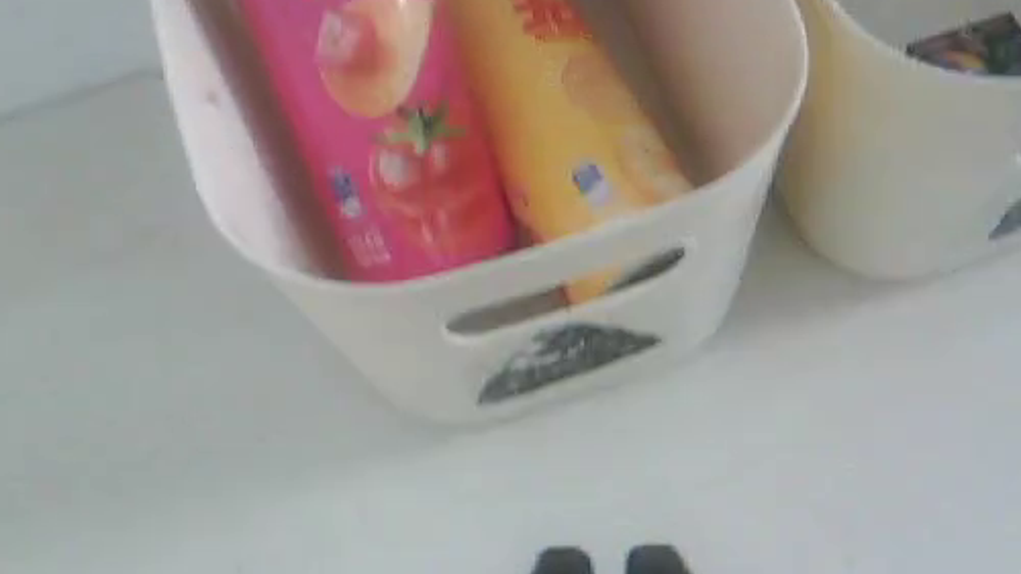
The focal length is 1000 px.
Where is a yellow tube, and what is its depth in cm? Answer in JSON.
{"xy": [582, 156], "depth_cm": 35.0}
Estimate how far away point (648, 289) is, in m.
0.341
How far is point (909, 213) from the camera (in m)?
0.378
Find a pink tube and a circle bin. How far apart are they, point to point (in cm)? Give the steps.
Pink tube: pixel (352, 35), depth ~ 34.0 cm
Circle bin: pixel (924, 168), depth ~ 34.8 cm
Difference in the image plane ~ 20.0 cm
Depth difference = 34.8 - 34.0 = 0.8 cm
Straight-line distance = sqrt(difference in the image plane**2 + depth difference**2) = sqrt(20.0**2 + 0.8**2) = 20.0 cm
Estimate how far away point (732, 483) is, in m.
0.404
